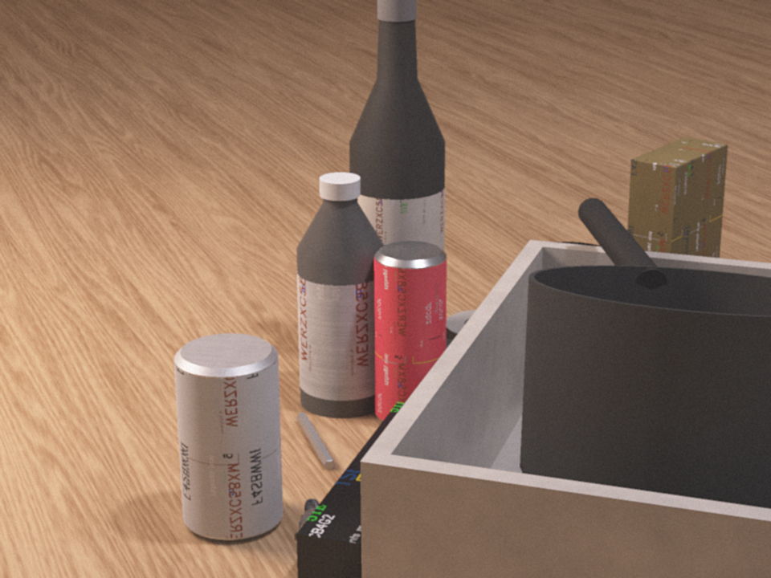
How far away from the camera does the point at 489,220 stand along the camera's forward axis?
1632mm

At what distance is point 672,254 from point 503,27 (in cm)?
157.5

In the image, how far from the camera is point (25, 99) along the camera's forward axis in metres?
2.17

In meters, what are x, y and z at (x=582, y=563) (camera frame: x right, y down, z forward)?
(0.104, 0.145, 0.810)

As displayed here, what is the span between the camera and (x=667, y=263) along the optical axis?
45.13 inches

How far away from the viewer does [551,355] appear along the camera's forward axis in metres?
0.86

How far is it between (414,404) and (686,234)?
38.2 centimetres

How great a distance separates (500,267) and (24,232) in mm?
502

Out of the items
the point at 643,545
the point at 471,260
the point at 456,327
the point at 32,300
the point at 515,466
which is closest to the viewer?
the point at 643,545

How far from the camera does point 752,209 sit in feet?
5.45

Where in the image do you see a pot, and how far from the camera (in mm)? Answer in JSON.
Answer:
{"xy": [648, 374], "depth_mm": 817}

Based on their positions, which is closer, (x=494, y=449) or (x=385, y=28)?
(x=494, y=449)

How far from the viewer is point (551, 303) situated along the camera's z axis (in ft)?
2.82

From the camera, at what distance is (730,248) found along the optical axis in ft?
5.05

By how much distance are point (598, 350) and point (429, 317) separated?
0.30 meters

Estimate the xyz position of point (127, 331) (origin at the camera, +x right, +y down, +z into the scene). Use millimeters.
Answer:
(-225, 37, 1336)

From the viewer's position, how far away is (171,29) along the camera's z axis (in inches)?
105.11

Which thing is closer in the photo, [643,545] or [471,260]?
[643,545]
